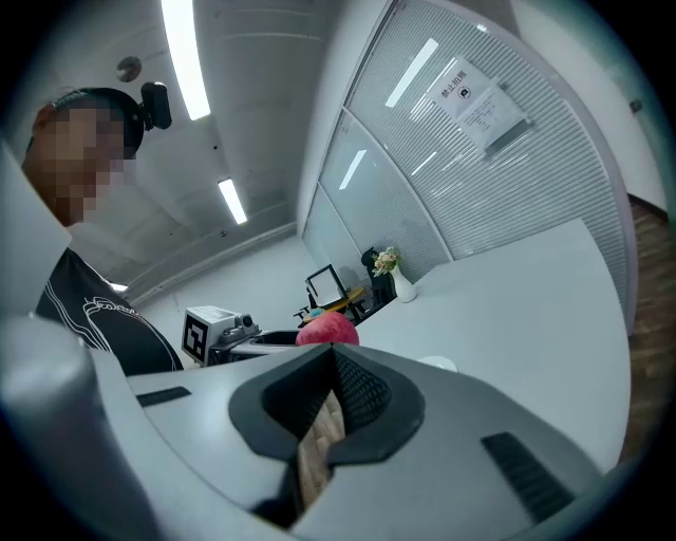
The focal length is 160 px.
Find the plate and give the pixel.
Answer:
[435,365]

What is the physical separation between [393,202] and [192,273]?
178.55 inches

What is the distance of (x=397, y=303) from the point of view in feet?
2.98

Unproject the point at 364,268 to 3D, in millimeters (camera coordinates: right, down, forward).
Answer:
(390, 19, 2198)

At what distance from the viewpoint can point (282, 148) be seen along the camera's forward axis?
2614 mm

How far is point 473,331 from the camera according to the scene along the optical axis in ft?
1.14

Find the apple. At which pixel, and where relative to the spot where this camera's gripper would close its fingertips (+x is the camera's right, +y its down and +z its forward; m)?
(325, 331), offset (-0.005, 0.015, 0.057)

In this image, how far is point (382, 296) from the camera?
159.2cm

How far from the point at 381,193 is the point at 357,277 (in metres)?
1.41

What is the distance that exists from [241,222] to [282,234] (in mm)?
1524

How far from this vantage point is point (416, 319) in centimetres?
61.4

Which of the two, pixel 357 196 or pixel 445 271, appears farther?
pixel 357 196

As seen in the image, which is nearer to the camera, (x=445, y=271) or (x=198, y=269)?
(x=445, y=271)

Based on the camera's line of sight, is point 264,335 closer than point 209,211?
Yes

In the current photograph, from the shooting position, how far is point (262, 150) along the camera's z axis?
2.45 m

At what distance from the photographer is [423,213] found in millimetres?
1104

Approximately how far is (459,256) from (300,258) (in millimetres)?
3830

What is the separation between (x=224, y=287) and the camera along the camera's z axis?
364.4cm

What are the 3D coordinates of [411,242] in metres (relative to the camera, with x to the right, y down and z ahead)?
(0.661, -0.223, 1.330)
